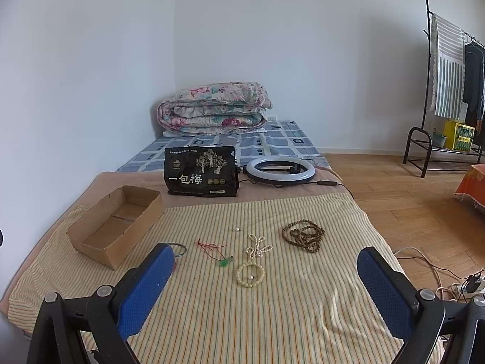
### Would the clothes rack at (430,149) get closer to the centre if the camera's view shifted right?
yes

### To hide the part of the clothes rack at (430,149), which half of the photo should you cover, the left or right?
right

